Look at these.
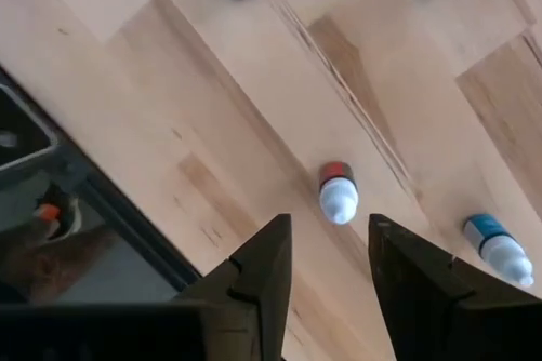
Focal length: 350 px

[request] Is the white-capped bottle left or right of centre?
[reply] right
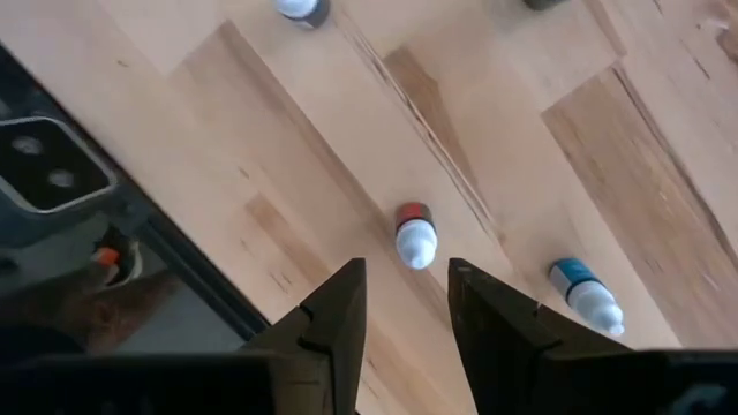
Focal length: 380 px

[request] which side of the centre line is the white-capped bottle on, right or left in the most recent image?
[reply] right
